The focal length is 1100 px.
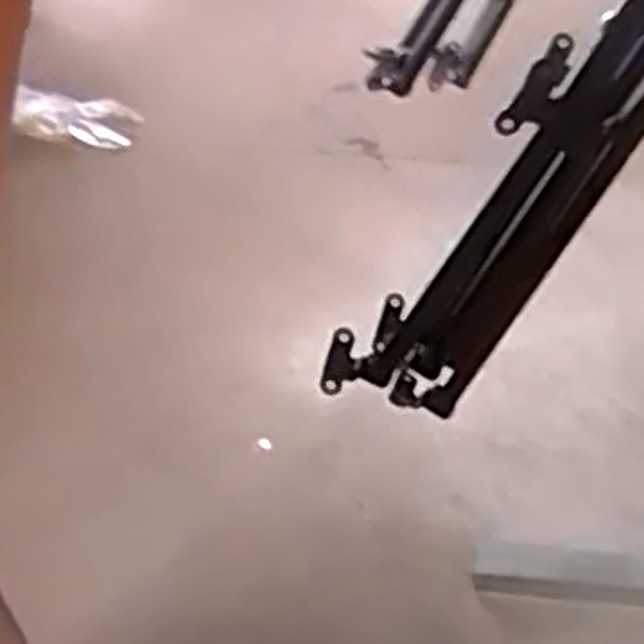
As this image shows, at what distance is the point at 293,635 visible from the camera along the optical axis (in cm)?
115.7

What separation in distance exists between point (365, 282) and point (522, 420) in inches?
18.80

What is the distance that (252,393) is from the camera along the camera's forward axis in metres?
1.53

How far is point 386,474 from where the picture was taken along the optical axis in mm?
1355

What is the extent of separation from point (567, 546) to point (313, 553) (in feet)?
1.00

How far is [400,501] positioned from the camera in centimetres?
132.2

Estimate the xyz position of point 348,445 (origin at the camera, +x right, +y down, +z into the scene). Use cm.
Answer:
(3.5, 15.7, 139.8)

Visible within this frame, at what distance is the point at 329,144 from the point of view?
7.297 feet

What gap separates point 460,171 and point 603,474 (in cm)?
79.9

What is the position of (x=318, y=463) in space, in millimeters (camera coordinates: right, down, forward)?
(-3, 178, 1385)

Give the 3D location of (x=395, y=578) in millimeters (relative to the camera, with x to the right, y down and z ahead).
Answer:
(83, 287, 1224)

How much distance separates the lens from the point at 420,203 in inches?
80.98

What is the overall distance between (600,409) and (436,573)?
1.402ft

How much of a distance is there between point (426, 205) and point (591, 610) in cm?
103.3

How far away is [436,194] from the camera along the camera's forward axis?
6.752 feet

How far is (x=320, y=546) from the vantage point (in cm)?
127.5

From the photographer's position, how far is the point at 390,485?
134.1 cm
